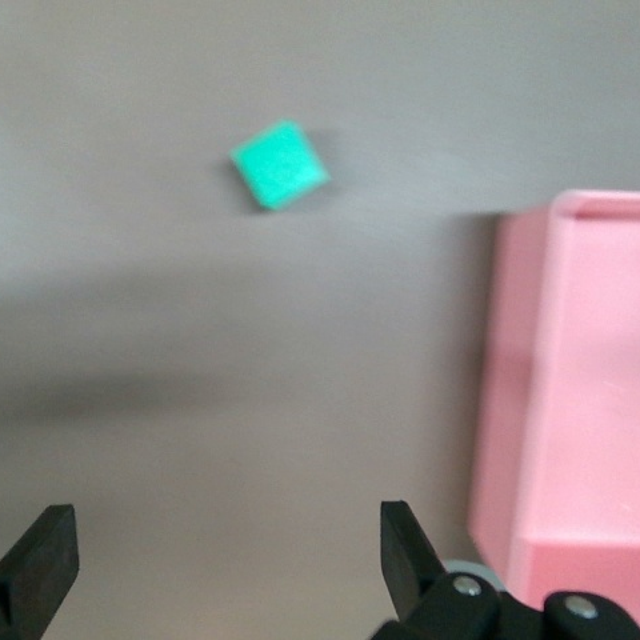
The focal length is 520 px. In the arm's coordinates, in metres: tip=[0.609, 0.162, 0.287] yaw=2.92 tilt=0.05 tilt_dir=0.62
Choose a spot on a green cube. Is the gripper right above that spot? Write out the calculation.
Green cube: at (279, 166)
Where the gripper would land: (258, 339)
Gap right in the picture ~ 0.019 m
Gap up in the picture ~ 0.140 m
Picture right, in the arm's axes = (cos(yaw), sin(yaw)) = (cos(2.92), sin(2.92)) = (-0.976, 0.220)
Picture up, in the arm's axes = (-sin(yaw), cos(yaw)) = (-0.220, -0.976)
Move = gap right * picture right + gap up * picture up = 0.019 * (-0.976, 0.220) + 0.140 * (-0.220, -0.976) = (-0.049, -0.132) m
Goal = tip + move = (0.609, 0.162) + (-0.049, -0.132) = (0.560, 0.030) m
Distance to move = sqrt((-0.049)**2 + (-0.132)**2) = 0.141 m
Lined up (within 0.02 m)? 0.141 >= 0.02, so no
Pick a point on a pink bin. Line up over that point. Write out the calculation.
Pink bin: at (578, 500)
Where the gripper would land: (258, 339)
Gap right in the picture ~ 0.296 m
Gap up in the picture ~ -0.157 m
Picture right, in the arm's axes = (cos(yaw), sin(yaw)) = (cos(2.92), sin(2.92)) = (-0.976, 0.220)
Picture up, in the arm's axes = (-sin(yaw), cos(yaw)) = (-0.220, -0.976)
Move = gap right * picture right + gap up * picture up = 0.296 * (-0.976, 0.220) + (-0.157) * (-0.220, -0.976) = (-0.254, 0.218) m
Goal = tip + move = (0.609, 0.162) + (-0.254, 0.218) = (0.355, 0.380) m
Distance to move = sqrt((-0.254)**2 + 0.218**2) = 0.335 m
Already lined up (within 0.02 m)? 0.335 >= 0.02, so no
